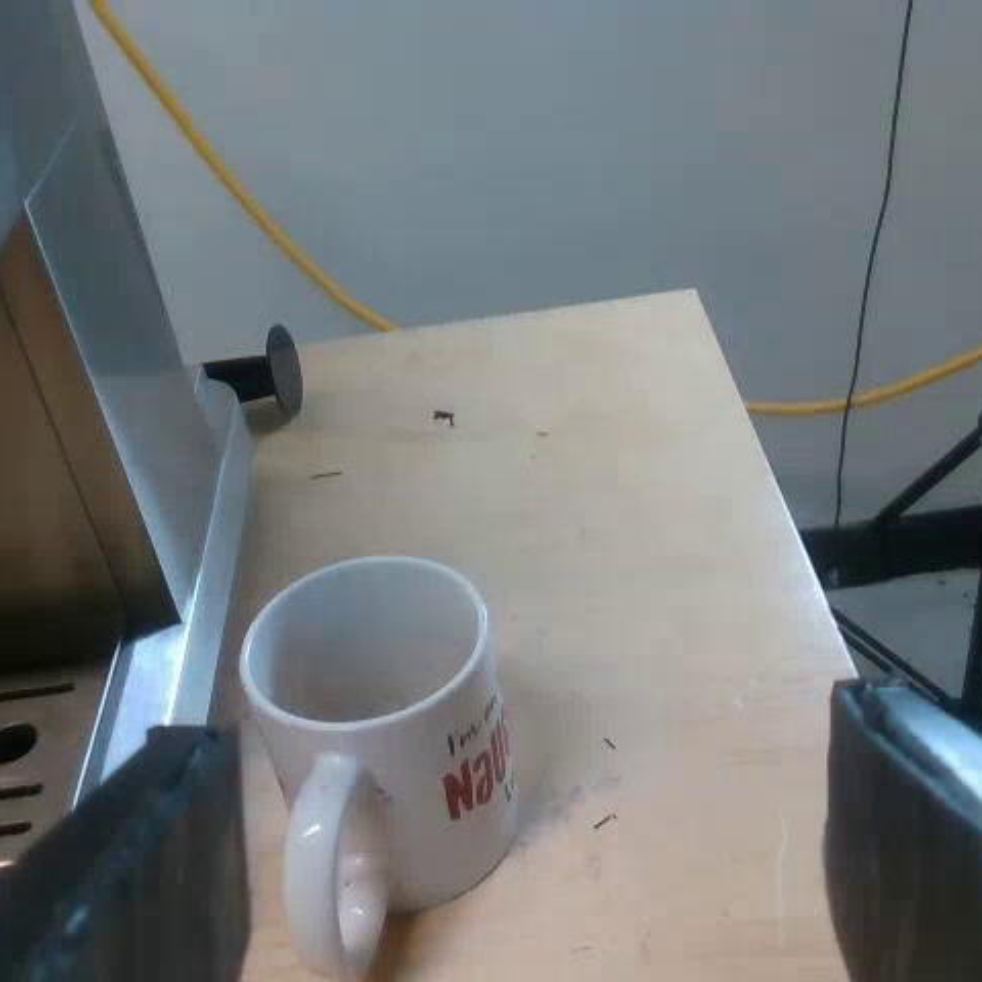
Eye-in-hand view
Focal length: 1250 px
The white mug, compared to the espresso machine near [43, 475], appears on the right side in the image.
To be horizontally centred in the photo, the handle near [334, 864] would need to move right.
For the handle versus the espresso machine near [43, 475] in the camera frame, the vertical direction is down.
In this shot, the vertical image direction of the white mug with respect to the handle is up.
